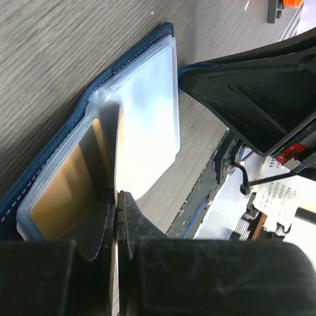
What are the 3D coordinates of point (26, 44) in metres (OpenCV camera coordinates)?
(-0.048, -0.041, 0.097)

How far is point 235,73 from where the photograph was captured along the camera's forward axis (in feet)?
0.627

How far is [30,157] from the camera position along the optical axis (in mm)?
115

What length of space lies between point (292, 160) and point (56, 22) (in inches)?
6.42

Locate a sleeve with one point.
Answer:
(65, 191)

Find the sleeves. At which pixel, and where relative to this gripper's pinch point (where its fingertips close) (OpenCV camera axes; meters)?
[147, 112], offset (0.016, -0.046, 0.023)

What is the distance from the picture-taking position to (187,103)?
25.0cm

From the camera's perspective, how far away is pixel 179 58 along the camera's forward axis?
20.7cm

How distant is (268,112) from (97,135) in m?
0.119

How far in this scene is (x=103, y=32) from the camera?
0.130 m

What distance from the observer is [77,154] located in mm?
124

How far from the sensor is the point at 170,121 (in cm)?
19.7

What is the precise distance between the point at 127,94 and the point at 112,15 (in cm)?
3.8

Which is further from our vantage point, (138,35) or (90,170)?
(138,35)

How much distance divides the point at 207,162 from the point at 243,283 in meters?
0.347

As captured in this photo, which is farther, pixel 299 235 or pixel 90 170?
pixel 299 235

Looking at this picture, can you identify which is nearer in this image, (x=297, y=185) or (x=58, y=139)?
(x=58, y=139)

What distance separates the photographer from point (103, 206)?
4.35 inches

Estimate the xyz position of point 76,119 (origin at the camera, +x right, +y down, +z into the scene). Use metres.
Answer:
(-0.037, -0.017, 0.125)
